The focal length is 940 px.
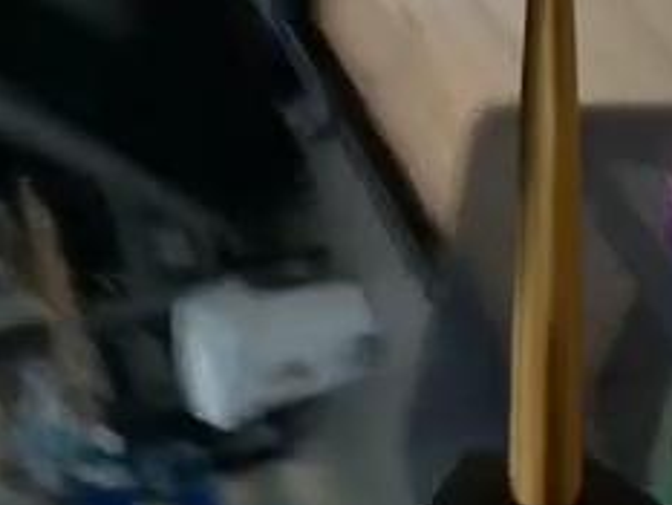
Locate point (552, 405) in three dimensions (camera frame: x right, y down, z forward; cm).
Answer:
(2.2, 1.5, 9.0)

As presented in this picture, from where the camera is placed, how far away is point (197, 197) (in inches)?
4.75

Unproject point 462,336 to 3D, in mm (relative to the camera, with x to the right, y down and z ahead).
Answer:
(45, 29, 324)

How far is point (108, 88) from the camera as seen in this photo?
0.414ft

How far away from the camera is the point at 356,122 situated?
0.565 metres

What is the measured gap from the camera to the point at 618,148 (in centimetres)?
22.2

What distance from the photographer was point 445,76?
0.453 meters

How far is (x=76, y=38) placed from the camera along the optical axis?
129 millimetres

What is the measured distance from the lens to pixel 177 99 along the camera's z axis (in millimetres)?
124

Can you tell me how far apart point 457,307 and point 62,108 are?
204 millimetres

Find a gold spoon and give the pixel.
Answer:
(540,189)

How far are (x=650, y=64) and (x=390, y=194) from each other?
23.5cm

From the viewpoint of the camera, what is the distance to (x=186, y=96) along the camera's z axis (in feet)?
0.406

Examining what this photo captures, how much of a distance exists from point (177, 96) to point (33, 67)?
0.069 feet

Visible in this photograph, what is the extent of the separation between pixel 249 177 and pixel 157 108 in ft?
0.049

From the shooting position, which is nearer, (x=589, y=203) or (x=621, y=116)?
(x=589, y=203)
